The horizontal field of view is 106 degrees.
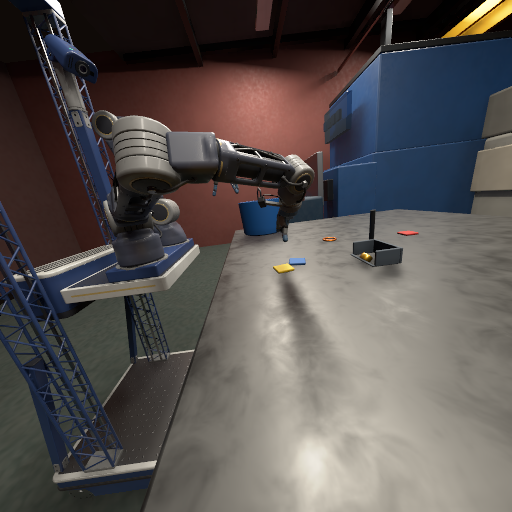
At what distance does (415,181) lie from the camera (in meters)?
2.761

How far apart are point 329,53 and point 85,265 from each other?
19.989 ft

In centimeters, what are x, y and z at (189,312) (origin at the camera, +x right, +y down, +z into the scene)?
(-73.4, 62.4, 209.9)

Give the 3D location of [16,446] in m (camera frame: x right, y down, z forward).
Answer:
(-1.289, 1.026, 1.024)

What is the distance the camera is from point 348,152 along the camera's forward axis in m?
3.381

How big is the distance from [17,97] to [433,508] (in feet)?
24.639

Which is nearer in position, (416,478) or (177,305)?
(416,478)

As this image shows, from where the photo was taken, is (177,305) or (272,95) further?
(272,95)

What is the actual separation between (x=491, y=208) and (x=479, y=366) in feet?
12.997

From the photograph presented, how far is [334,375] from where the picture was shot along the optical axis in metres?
0.270

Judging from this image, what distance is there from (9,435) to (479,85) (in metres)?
5.684

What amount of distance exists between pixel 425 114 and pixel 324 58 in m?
3.000

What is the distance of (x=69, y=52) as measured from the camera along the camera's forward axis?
0.547m

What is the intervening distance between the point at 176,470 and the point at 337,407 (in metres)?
0.186

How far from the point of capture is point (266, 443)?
0.205 meters

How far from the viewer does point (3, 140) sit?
147.59 inches

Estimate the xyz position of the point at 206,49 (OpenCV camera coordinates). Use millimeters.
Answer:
(-1012, -4224, 3890)

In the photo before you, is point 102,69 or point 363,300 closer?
point 363,300

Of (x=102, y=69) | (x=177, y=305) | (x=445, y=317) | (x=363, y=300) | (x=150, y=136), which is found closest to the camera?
(x=150, y=136)

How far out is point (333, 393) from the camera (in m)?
0.246

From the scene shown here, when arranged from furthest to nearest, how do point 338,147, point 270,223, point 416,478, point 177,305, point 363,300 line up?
point 338,147 > point 177,305 > point 270,223 > point 363,300 > point 416,478

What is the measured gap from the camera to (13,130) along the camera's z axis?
3.939 meters

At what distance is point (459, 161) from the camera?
2712 millimetres
